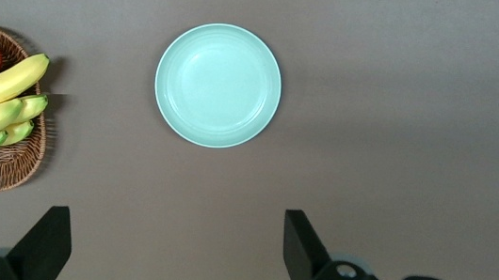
- lateral move to align with the mint-green plate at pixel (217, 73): 0.038m to the right.
- depth to the mint-green plate: 0.594m.
